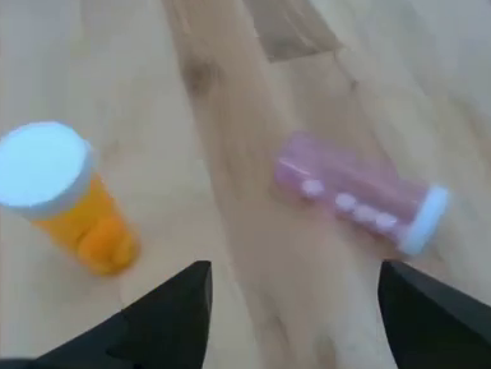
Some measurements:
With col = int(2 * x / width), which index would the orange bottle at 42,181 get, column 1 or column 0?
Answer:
column 0
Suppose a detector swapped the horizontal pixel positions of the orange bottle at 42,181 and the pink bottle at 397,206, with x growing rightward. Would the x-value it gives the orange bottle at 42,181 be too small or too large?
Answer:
too large
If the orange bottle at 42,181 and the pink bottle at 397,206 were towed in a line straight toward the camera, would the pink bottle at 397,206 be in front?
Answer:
no
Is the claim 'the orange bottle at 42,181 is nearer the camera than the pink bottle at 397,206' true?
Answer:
yes
